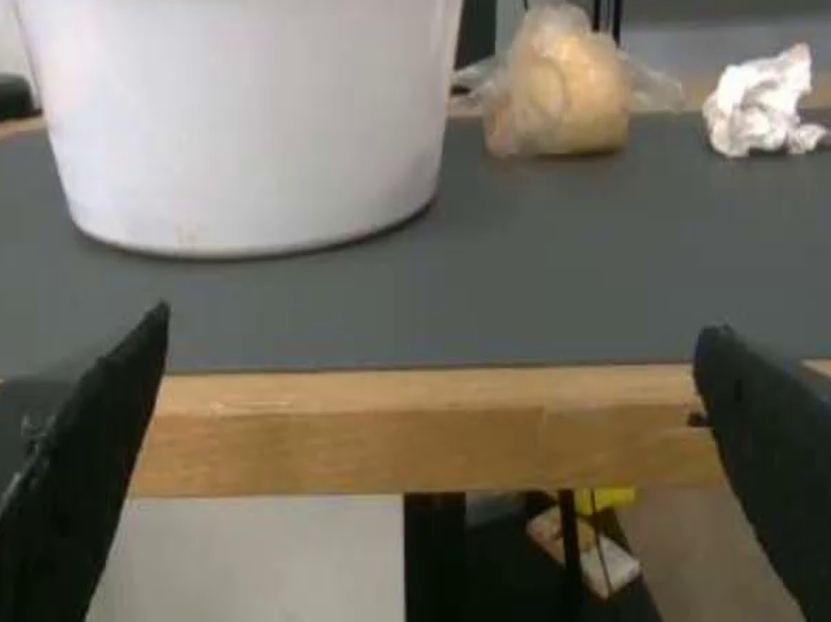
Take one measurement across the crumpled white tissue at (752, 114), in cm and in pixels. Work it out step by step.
Actual size ≈ 6.7 cm
Opposite edges: (704, 129), (805, 98)
Size in pixels = √((805 − 704)² + (129 − 98)²) = 106 px
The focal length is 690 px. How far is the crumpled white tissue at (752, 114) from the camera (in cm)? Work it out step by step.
Depth = focal length × actual size ÷ size in pixels = 690 × 6.7 ÷ 106 = 43.6 cm
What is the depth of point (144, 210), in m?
0.292
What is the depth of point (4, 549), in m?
0.082
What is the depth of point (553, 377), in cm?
21.3
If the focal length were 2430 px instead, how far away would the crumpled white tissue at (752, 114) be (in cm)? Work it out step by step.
Depth = focal length × actual size ÷ size in pixels = 2430 × 6.7 ÷ 106 = 153.6 cm
